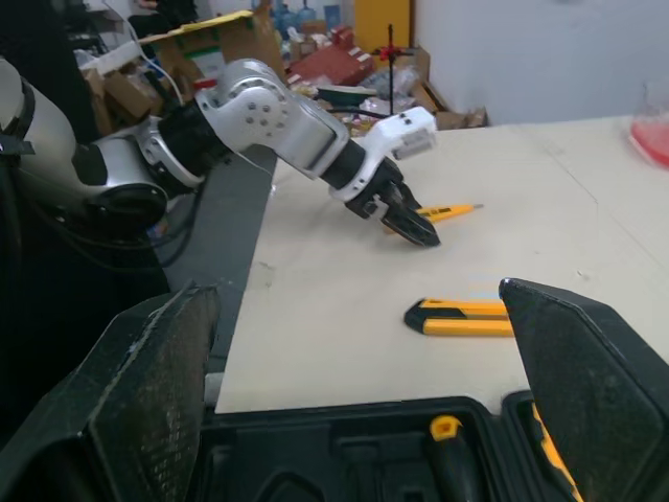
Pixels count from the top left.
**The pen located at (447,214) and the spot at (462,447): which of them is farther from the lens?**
pen located at (447,214)

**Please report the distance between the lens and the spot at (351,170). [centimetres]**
39.4

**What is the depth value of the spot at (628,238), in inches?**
16.2

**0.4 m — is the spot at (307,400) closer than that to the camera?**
Yes

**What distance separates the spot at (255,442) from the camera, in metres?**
0.253

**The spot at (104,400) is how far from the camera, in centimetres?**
5.5

